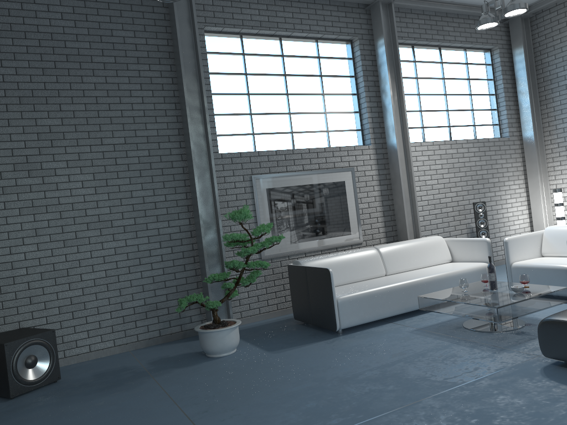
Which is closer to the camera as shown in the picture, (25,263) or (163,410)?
(163,410)

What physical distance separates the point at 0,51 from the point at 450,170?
590cm

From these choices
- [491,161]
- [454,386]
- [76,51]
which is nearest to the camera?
[454,386]

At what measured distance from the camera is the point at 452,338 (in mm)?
4182

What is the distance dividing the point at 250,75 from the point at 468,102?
3802 mm

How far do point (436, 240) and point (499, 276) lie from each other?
132cm

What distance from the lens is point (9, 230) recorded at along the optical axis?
4.68 metres

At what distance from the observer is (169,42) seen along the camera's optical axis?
216 inches

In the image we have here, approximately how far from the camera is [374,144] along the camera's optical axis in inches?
264

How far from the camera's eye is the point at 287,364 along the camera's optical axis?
402 cm

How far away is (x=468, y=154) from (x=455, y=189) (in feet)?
2.05

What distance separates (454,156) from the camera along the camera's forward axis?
7.38 m

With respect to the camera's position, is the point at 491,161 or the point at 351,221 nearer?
the point at 351,221

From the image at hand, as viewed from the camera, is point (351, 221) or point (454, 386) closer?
point (454, 386)

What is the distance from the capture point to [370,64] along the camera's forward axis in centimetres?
675

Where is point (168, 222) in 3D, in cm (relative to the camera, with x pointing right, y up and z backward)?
(-126, -11, -537)

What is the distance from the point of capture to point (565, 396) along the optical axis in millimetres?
2825

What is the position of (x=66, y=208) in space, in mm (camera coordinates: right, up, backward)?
(-2175, 36, -4915)

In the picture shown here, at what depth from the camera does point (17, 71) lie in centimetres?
478

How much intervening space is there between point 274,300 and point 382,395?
9.37 feet

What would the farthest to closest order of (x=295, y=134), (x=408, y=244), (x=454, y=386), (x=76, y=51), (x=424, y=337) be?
(x=295, y=134) > (x=408, y=244) > (x=76, y=51) > (x=424, y=337) > (x=454, y=386)

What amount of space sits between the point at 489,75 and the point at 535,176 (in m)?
1.83

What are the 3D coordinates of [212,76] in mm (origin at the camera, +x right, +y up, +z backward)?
(-849, 1635, -5907)
